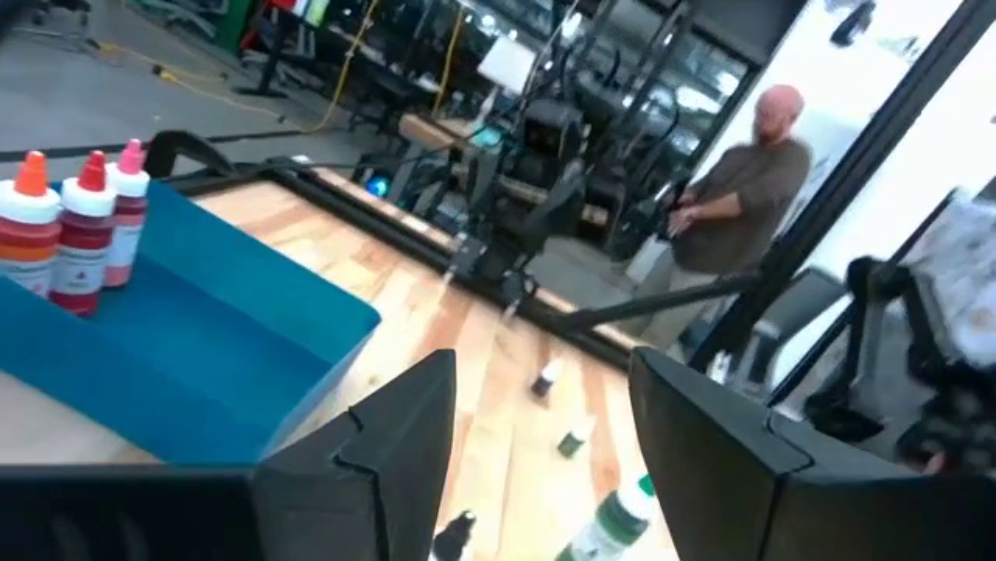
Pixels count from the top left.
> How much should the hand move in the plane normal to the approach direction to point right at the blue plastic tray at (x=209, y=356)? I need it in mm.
The gripper should go 242 millimetres left and 132 millimetres down.
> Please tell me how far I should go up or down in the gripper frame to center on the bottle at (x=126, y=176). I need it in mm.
A correction of 5 millimetres up.
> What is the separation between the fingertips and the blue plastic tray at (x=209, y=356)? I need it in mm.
approx 376 millimetres
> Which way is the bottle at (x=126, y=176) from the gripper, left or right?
Easy: left.
